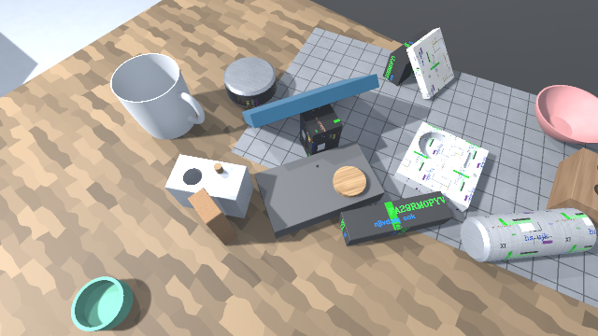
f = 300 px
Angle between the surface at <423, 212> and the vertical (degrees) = 90
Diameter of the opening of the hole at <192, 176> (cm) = 2.3
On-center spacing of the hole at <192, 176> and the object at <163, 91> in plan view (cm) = 15.6
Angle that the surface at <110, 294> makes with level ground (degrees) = 0
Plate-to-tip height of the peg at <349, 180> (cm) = 0.7
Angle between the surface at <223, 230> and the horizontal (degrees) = 90
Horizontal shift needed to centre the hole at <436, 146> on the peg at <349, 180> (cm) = 14.8
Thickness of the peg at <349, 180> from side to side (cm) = 4.3
